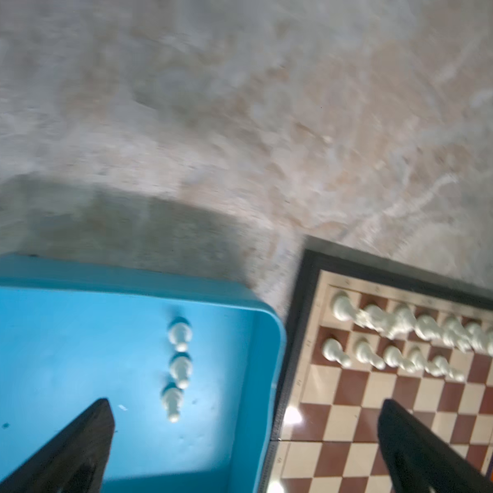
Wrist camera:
Need to know: does aligning with the blue tray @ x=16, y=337 require a leftward move of the jaws? Answer yes or no.
Yes
Is the gripper going to be short of the blue tray even after moving 4 cm in the direction it points? Answer yes or no.
Yes
how far ahead along the gripper direction is the white pawn @ x=334, y=353
In cm, please. Digits only.
10.3
does the gripper need to shift left to line up with the white pawn @ x=334, y=353
Answer yes or no.
No
